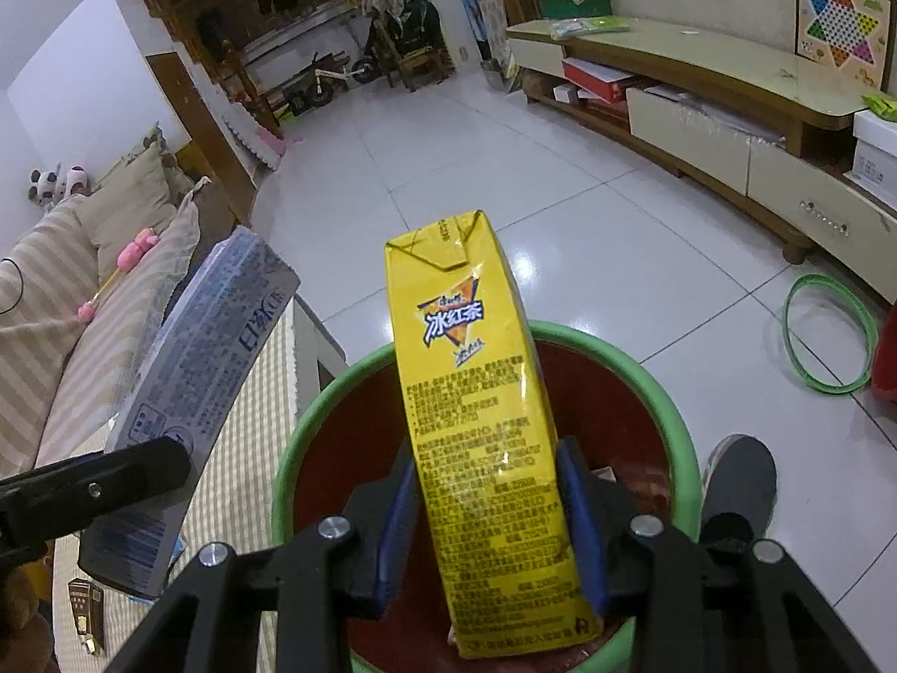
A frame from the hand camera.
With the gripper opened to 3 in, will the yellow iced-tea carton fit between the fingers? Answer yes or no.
Yes.

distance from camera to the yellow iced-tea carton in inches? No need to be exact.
4

